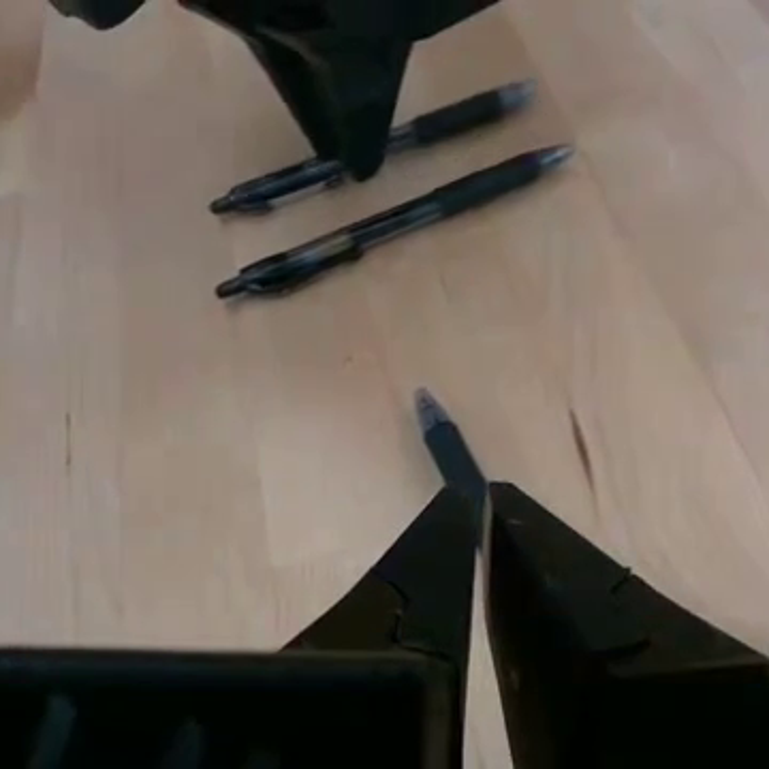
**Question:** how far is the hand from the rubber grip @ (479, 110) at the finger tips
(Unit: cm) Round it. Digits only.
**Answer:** 22

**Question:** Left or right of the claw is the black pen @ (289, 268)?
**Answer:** left

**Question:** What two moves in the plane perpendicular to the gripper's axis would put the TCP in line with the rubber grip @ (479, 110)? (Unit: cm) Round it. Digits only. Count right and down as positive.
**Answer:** [2, -7]

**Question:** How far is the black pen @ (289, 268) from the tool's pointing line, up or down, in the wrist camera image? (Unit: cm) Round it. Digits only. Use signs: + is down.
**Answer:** -1

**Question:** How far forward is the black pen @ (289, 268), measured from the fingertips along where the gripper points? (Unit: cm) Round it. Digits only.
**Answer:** 16

